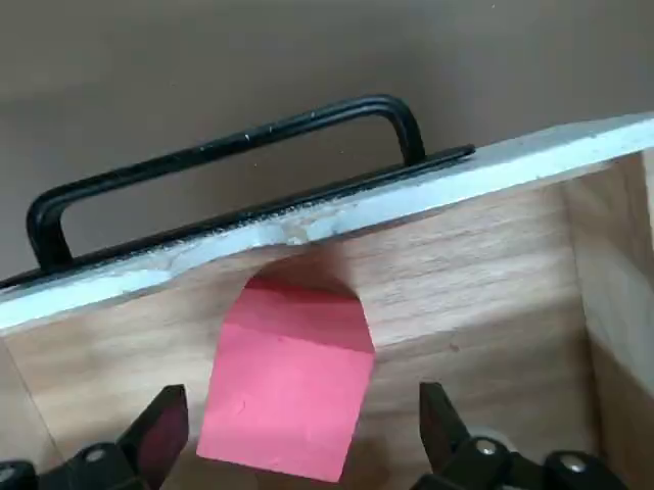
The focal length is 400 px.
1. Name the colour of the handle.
Black
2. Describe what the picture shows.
A robot gripper is over an open wooden drawer with a black handle on its white-edged front and a flat pink item that looks like a paper note inside.
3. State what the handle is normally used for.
It is normally used for pulling something open or pushing it shut.
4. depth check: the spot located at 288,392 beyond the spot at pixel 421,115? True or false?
False
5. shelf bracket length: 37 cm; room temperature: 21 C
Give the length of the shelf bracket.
The shelf bracket is 37 cm long.
